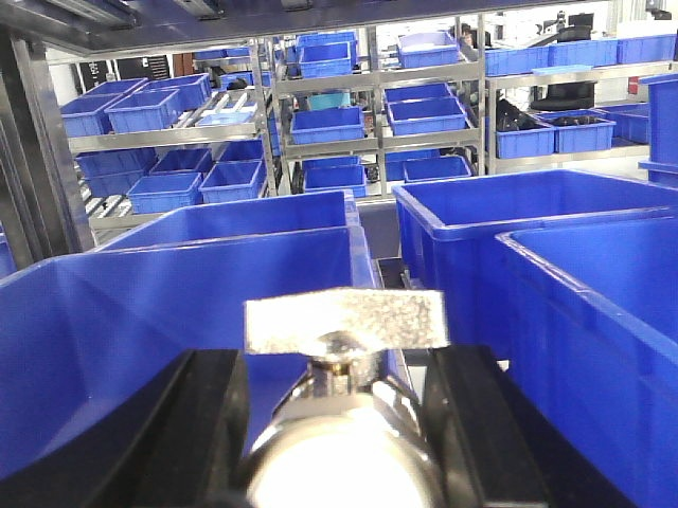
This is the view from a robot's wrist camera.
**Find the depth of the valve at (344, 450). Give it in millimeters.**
89

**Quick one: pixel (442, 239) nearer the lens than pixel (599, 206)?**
Yes.

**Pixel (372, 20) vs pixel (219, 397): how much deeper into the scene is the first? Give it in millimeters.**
716

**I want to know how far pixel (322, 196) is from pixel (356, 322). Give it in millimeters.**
956

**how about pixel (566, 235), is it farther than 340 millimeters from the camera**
Yes.

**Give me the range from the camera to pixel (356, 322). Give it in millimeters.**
113

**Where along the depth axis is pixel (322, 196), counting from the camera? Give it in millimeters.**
1065

